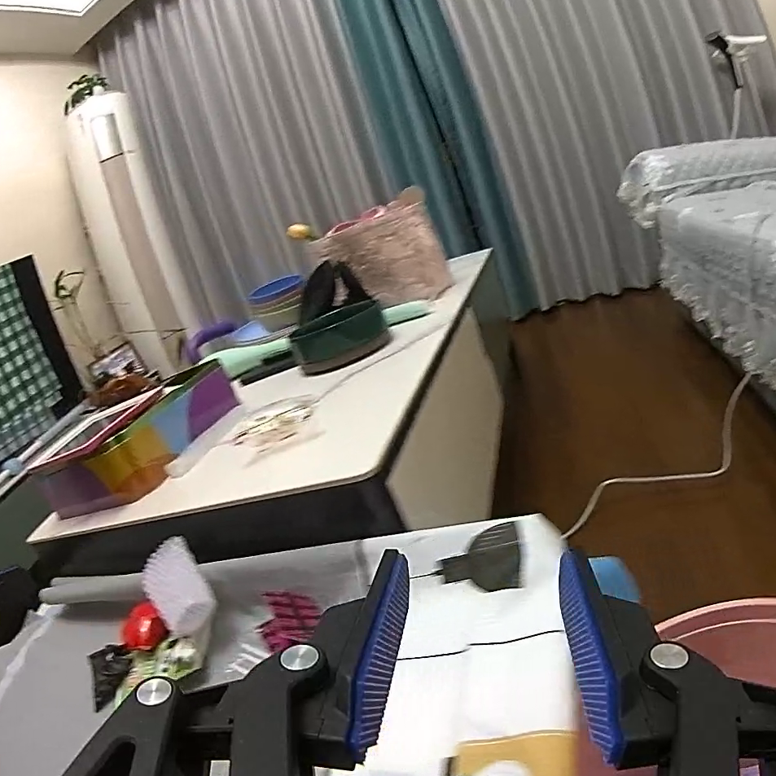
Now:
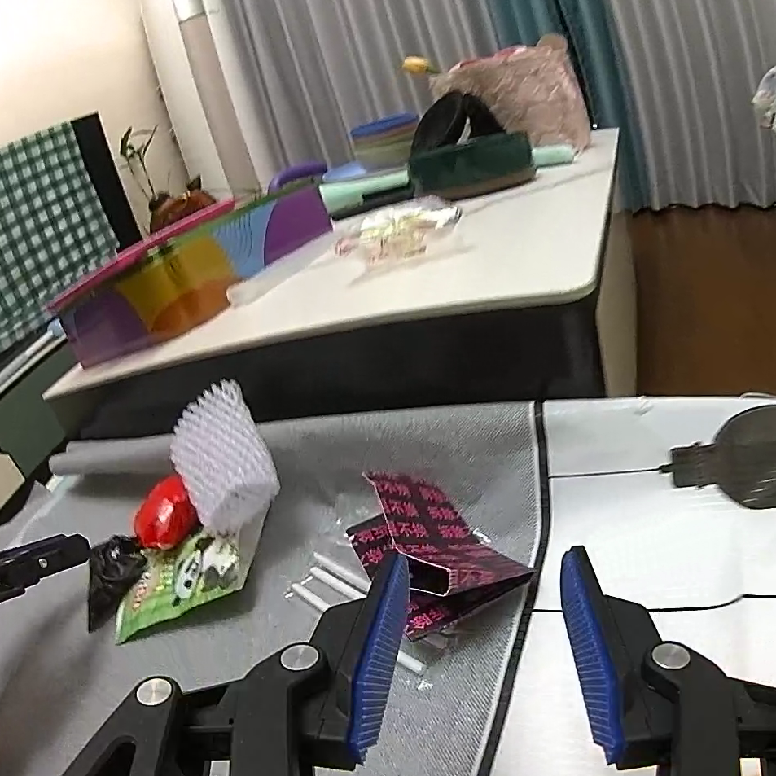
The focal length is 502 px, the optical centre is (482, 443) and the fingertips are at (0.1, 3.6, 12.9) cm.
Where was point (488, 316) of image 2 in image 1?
[327, 490]
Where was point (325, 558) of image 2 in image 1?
[249, 646]
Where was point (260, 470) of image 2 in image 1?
[204, 594]
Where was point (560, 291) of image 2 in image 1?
[359, 474]
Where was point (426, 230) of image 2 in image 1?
[291, 423]
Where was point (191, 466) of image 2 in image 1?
[158, 594]
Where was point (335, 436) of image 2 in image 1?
[246, 570]
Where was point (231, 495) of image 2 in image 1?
[187, 611]
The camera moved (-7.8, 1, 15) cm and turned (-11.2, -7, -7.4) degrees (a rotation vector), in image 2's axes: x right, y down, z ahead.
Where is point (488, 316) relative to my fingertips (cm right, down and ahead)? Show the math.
In image 1: (327, 490)
Lens distortion: too large to triangulate
Estimated depth ≈ 22.3 cm
Right of the camera ≈ 0.3 cm
Down from the camera ≈ -5.8 cm
Offset = (right, down, depth) - fingertips = (0.3, -5.8, 22.3) - (0.1, 3.6, 12.9) = (0.2, -9.4, 9.4) cm
Between the fingers? no
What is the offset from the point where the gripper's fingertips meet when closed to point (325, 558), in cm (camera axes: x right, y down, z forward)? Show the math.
In image 1: (249, 646)
Lens distortion: too large to triangulate
Estimated depth ≈ 25.1 cm
Right of the camera ≈ -8.3 cm
Down from the camera ≈ 6.1 cm
Offset = (right, down, depth) - fingertips = (-8.3, 6.1, 25.1) - (0.1, 3.6, 12.9) = (-8.4, 2.5, 12.2) cm
Between the fingers? no
